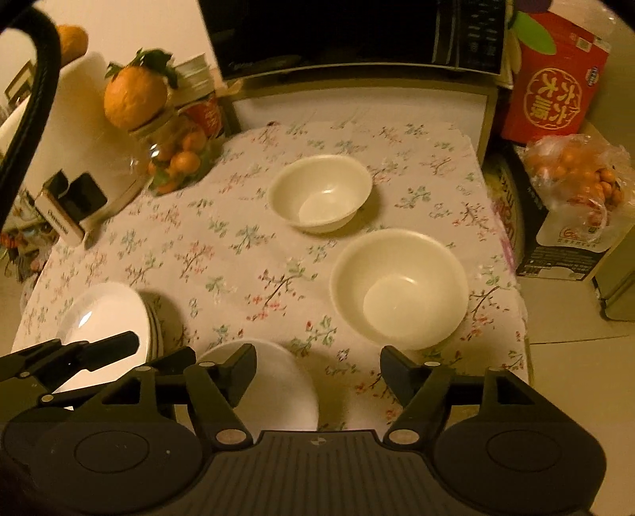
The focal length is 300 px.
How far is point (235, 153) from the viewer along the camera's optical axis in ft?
1.438

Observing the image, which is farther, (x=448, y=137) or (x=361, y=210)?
(x=448, y=137)

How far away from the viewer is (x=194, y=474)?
0.136ft

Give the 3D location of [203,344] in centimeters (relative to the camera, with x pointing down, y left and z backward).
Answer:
(6.4, 11.4, -26.7)

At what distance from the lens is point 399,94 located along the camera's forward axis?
1.344ft

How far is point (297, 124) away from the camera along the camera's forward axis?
46.0cm

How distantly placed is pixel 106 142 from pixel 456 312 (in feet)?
1.723

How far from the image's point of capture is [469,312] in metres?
0.246

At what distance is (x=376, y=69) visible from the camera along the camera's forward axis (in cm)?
39.8

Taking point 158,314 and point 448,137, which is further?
point 448,137

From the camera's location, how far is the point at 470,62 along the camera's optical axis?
29.7 cm

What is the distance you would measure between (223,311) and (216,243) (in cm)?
9.6

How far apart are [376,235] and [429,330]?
96 millimetres

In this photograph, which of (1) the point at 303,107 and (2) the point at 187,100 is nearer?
(2) the point at 187,100

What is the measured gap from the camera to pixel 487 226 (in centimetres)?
29.2

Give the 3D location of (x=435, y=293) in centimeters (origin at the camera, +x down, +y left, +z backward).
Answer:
(1.3, -10.6, -25.6)

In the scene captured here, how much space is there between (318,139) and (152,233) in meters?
0.291

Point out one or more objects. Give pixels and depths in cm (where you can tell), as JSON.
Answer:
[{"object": "microwave", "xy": [341, 35], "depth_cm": 30.3}, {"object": "single white dish", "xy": [274, 376]}, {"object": "flowered tablecloth", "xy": [246, 246], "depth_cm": 32.5}]
